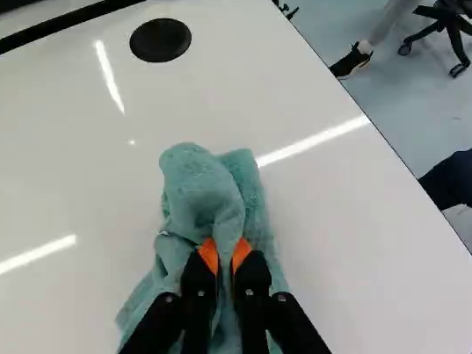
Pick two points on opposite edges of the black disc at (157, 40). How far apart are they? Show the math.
Physical size ≈ 9.1 cm
Opposite edges: (129, 40), (191, 40)
Size in the image = 191 - 129 = 62 px
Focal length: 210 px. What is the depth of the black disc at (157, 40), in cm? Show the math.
Depth = focal length * physical size / size in the image = 210 * 9.1 / 62 = 30.8 cm
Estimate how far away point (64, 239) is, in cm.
22.0
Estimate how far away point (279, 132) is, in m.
0.257
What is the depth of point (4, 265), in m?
0.213
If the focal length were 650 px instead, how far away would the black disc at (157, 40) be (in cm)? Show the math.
Depth = focal length * physical size / size in the image = 650 * 9.1 / 62 = 95.4 cm
